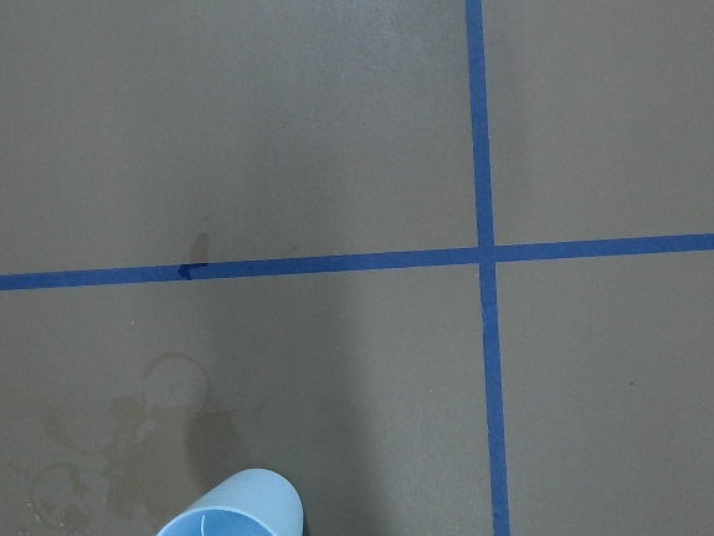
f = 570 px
Input: What's the as-the-crow-flies distance from the spot at (354, 442) to the spot at (339, 501)?
A) 25.9 cm
B) 3.9 cm
C) 7.3 cm
D) 13.8 cm
Output: B)
Input: Depth estimate for the spot at (569, 269), please.
A) 34.9 cm
B) 16.0 cm
Output: A)
Input: What depth would a depth sensor at the camera report for the spot at (689, 360)?
A) 34.6 cm
B) 60.9 cm
C) 188.7 cm
D) 107.2 cm
Output: A)
Input: how far the spot at (479, 16) from the spot at (569, 269)
A) 30.1 cm
B) 9.1 cm
C) 16.6 cm
Output: C)
Input: is the spot at (339, 501) further away than 60 cm from cam
A) No
B) Yes
Output: A)
